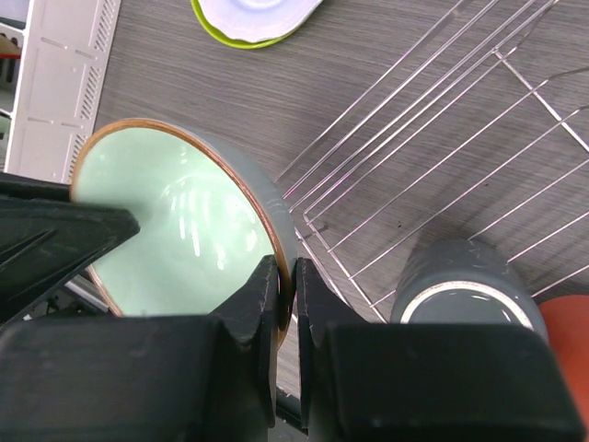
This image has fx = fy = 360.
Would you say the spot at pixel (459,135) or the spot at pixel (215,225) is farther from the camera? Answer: The spot at pixel (459,135) is further away.
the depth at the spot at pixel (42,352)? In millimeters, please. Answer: Maybe 32 millimeters.
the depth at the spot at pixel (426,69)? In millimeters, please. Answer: Close to 296 millimeters.
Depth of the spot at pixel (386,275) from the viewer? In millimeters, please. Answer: Close to 325 millimeters.
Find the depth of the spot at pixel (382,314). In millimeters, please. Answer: It's 330 millimeters away.
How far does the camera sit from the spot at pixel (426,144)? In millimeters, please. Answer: Around 302 millimeters.
